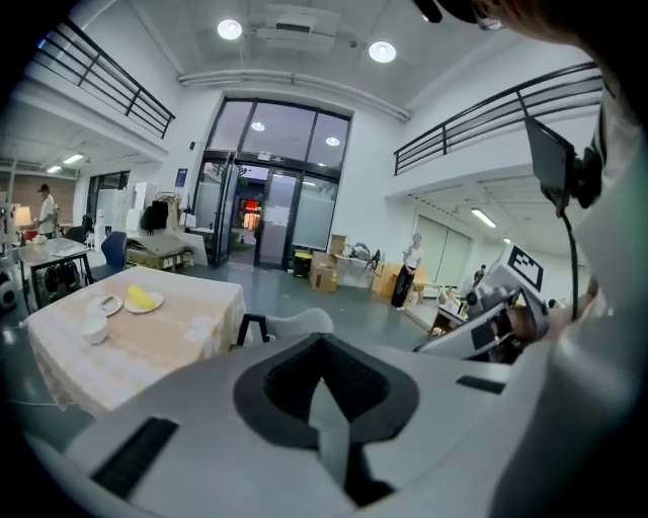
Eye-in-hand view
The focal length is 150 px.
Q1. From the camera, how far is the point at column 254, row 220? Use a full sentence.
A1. As far as I can tell, the point at column 254, row 220 is 13.8 feet from the camera.

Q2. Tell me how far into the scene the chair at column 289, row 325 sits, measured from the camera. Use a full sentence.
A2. The chair at column 289, row 325 sits 2.3 feet from the camera.

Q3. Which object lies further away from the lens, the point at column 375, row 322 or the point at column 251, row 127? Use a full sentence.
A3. Comparing the point at column 251, row 127 and the point at column 375, row 322, the more distant object is the point at column 251, row 127.

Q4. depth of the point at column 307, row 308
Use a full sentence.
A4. The estimated depth of the point at column 307, row 308 from the camera is 7.2 feet.

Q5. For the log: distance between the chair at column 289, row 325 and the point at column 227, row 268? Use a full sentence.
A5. A string stretched from the chair at column 289, row 325 to the point at column 227, row 268 would measure 10.1 feet.

